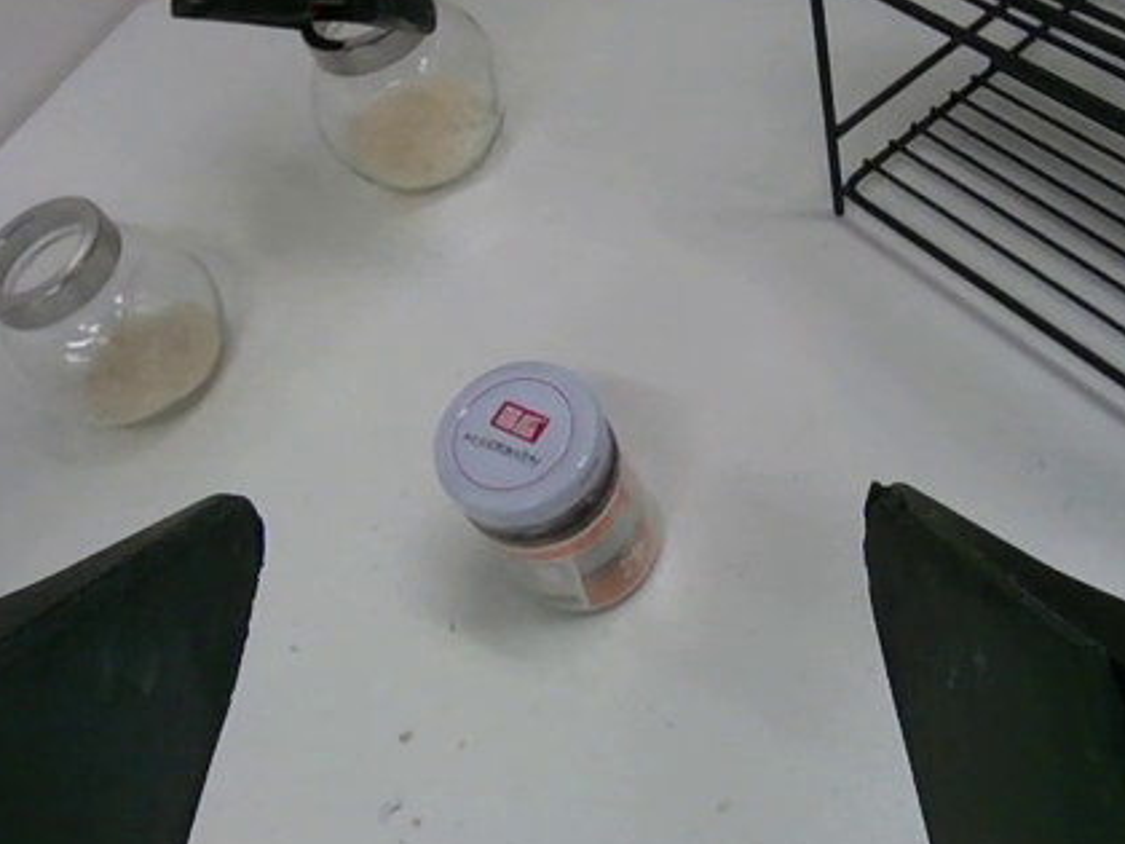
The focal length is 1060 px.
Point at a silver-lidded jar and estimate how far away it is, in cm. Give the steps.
Position in the image: (105, 312)
Endpoints: (45, 203), (163, 410)
Size in the image = sqrt((163 - 45)**2 + (410 - 203)**2) = 238 px
Physical size ~ 11.4 cm
Distance = focal length * physical size / size in the image = 1060 * 11.4 / 238 = 50.8 cm
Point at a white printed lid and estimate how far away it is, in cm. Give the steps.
Position in the image: (523, 454)
Endpoints: (456, 503), (588, 389)
Size in the image = sqrt((588 - 456)**2 + (503 - 389)**2) = 174 px
Physical size ~ 6.0 cm
Distance = focal length * physical size / size in the image = 1060 * 6.0 / 174 = 36.6 cm
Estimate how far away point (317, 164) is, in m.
0.633
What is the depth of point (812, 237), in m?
0.501
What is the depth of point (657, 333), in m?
0.495
